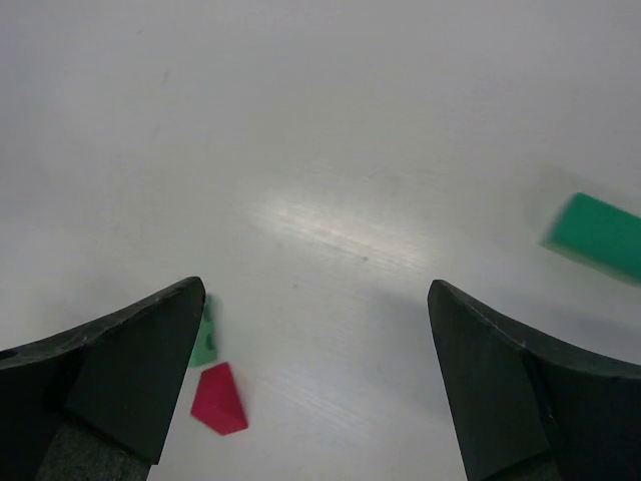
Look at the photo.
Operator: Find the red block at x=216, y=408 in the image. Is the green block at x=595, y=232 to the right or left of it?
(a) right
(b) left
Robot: (a)
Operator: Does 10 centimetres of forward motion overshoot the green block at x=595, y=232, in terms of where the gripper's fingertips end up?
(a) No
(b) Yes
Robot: (b)
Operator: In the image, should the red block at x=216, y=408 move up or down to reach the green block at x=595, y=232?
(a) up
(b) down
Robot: (a)
